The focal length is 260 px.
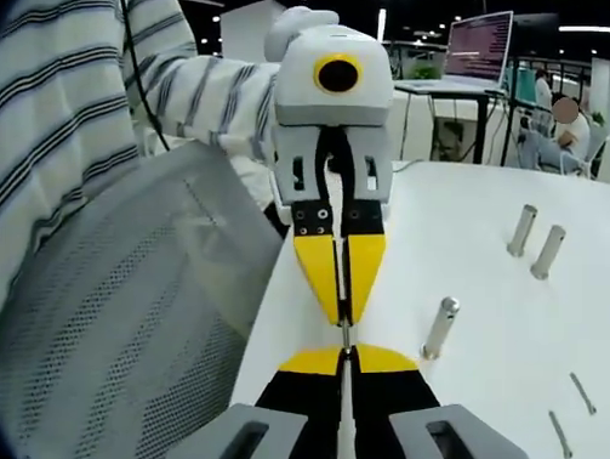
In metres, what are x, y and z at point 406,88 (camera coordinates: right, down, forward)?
(0.235, -0.345, 0.518)

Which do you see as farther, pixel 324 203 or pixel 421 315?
pixel 421 315

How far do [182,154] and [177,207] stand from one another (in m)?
0.056

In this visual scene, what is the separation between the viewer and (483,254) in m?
0.252

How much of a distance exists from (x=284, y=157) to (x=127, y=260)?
15.9 cm

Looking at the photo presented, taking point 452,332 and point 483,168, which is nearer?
point 452,332

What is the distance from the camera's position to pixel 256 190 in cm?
88.7

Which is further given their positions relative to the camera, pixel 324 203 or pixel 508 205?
pixel 508 205

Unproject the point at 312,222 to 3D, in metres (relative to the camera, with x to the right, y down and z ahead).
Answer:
(0.004, -0.004, 0.137)

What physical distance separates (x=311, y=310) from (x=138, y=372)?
0.553 feet

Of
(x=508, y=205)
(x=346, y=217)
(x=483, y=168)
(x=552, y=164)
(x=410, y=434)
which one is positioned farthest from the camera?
(x=552, y=164)

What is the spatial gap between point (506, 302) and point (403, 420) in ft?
0.732

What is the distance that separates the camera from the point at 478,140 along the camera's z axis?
682 millimetres

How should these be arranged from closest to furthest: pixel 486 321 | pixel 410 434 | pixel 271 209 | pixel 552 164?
pixel 410 434, pixel 486 321, pixel 271 209, pixel 552 164

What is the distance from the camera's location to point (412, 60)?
4024mm

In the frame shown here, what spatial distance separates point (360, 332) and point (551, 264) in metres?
0.230

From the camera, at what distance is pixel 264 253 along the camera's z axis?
1.010 ft

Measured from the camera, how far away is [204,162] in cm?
26.3

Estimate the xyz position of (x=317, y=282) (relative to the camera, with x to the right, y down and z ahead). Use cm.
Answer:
(0.6, 2.6, 12.6)

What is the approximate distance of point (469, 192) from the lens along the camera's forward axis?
0.376 meters

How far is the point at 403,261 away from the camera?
26.6 centimetres

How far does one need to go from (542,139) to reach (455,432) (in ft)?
7.564

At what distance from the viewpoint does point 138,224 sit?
19.8 cm
